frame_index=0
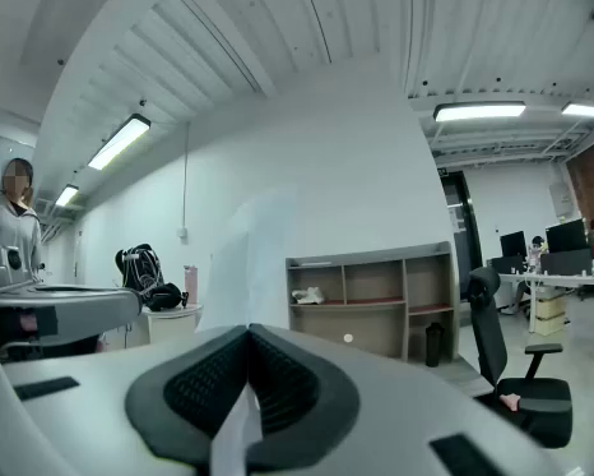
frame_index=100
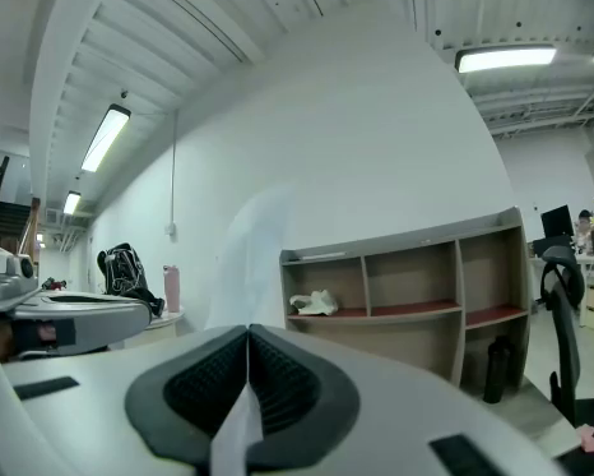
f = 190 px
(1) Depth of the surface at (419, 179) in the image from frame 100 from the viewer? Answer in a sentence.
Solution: From the lens, the surface at (419, 179) in the image from frame 100 is about 0.72 meters away.
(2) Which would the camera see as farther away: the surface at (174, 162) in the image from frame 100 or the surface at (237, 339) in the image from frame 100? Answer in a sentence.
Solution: From the camera's viewpoint, the farther of the surface at (174, 162) in the image from frame 100 and the surface at (237, 339) in the image from frame 100 is the surface at (174, 162) in the image from frame 100.
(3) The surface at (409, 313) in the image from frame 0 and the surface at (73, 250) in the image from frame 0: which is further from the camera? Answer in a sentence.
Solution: Of the surface at (409, 313) in the image from frame 0 and the surface at (73, 250) in the image from frame 0, the one farther from the camera is the surface at (73, 250) in the image from frame 0.
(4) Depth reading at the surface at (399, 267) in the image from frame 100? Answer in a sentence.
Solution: The surface at (399, 267) in the image from frame 100 is at a depth of 0.73 meters.
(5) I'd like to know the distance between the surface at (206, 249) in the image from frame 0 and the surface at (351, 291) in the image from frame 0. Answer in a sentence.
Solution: The distance of the surface at (206, 249) in the image from frame 0 from the surface at (351, 291) in the image from frame 0 is about 1.15 meters.
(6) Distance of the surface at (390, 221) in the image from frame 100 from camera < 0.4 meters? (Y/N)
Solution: N
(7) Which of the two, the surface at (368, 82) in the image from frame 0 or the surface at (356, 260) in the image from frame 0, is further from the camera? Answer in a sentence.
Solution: Of the surface at (368, 82) in the image from frame 0 and the surface at (356, 260) in the image from frame 0, the one sitting further away is the surface at (368, 82) in the image from frame 0.
